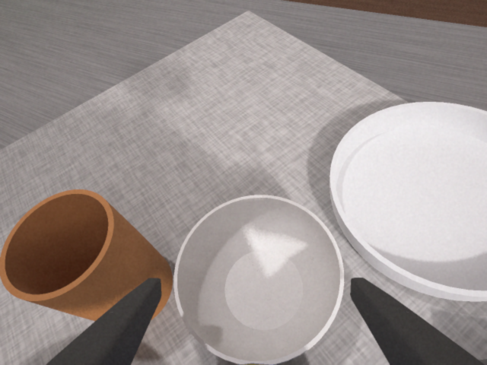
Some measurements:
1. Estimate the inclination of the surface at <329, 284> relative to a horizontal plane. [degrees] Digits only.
65
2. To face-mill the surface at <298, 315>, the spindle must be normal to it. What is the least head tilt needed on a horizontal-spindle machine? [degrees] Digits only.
50
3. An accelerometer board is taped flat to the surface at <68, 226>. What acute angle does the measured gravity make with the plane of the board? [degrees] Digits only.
0
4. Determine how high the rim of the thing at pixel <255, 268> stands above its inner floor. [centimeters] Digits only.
4
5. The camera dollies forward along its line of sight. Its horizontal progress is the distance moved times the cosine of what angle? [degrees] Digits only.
56
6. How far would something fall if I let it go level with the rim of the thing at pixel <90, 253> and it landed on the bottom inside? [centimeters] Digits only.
8
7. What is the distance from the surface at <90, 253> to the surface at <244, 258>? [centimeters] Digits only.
10
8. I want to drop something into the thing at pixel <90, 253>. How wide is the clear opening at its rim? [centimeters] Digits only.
5
